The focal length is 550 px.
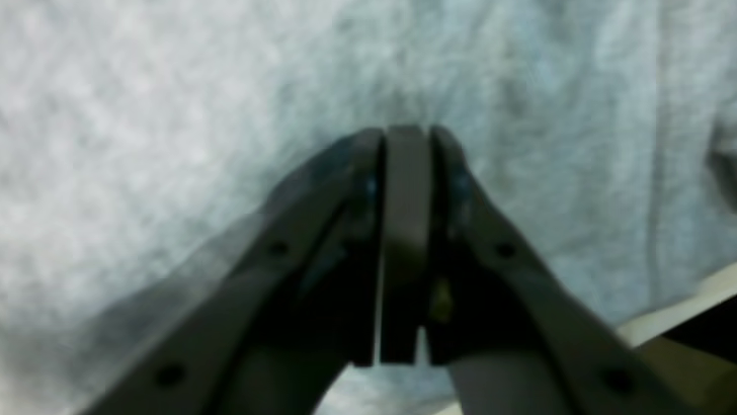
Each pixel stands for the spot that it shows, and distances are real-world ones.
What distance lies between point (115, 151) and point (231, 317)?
6.5 centimetres

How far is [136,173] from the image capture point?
4.82 inches

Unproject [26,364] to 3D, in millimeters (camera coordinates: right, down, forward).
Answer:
(-74, 34, 125)

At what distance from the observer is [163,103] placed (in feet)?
0.40

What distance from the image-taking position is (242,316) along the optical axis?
0.07 m

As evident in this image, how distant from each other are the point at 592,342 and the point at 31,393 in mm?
120

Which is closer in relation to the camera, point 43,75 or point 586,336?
point 586,336

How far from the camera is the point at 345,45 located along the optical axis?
0.13 metres

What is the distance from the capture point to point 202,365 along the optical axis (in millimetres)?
66

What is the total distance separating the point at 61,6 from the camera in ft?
0.37

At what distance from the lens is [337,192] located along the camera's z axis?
0.10 metres

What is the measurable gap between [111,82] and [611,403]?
11.0 cm

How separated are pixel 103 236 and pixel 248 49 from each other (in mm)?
51

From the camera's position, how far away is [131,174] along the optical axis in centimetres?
12.2

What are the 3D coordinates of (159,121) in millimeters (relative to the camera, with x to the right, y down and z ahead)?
(-45, -19, 122)

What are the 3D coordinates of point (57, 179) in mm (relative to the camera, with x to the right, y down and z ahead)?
(-64, -6, 118)

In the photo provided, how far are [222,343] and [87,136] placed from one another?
71 millimetres

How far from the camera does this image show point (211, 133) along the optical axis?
125 mm

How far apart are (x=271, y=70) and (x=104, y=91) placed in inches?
1.37
